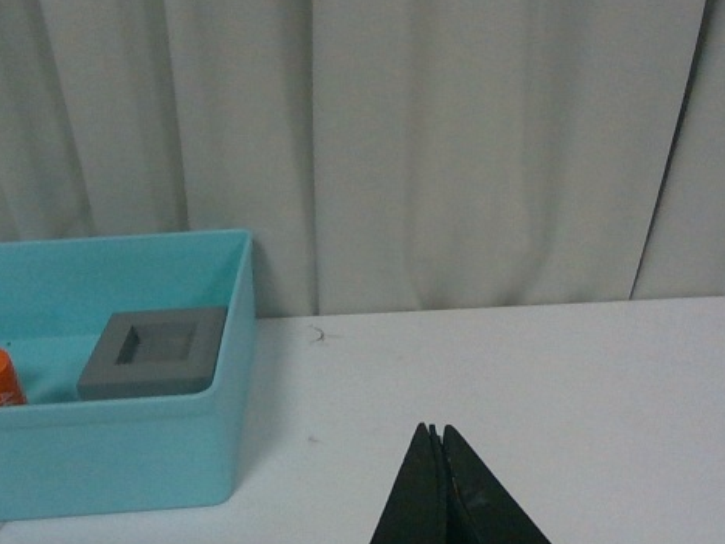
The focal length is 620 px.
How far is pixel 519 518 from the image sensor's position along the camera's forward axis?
75mm

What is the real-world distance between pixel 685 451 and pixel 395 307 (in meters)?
0.285

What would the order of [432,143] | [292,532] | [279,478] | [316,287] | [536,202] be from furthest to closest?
[316,287] > [536,202] > [432,143] > [279,478] > [292,532]

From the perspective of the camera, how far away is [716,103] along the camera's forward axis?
1.673 ft

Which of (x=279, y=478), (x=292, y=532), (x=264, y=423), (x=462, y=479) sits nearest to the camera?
(x=462, y=479)

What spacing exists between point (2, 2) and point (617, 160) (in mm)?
503

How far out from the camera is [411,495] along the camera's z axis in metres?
0.079

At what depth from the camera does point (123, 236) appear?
1.843 ft

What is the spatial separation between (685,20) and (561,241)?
0.205 meters

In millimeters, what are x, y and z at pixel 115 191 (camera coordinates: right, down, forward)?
(-215, -70, 538)

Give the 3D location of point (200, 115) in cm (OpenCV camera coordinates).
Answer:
(-13.0, -12.6, 50.2)

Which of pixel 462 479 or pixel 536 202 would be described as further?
pixel 536 202

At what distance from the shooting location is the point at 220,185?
539 millimetres

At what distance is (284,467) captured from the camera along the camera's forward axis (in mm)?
440

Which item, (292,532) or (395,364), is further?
(395,364)

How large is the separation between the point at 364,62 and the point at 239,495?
331 millimetres

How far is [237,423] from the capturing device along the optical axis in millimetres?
449

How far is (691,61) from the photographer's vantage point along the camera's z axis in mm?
488

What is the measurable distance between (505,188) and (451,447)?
49.1cm

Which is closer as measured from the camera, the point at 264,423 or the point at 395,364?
the point at 264,423

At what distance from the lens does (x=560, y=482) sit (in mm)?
425

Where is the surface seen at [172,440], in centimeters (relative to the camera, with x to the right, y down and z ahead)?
(-11.5, 10.3, 36.9)

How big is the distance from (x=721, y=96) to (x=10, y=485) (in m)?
0.599
